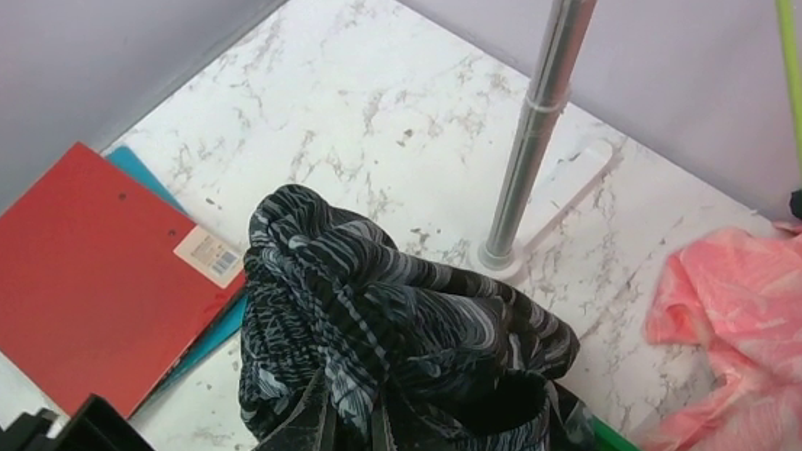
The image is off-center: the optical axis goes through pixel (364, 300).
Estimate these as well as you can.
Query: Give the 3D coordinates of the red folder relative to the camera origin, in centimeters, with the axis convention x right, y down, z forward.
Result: [-29.7, -1.8, 61.5]
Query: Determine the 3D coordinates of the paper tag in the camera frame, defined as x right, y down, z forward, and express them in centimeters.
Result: [-17.4, -5.2, 61.4]
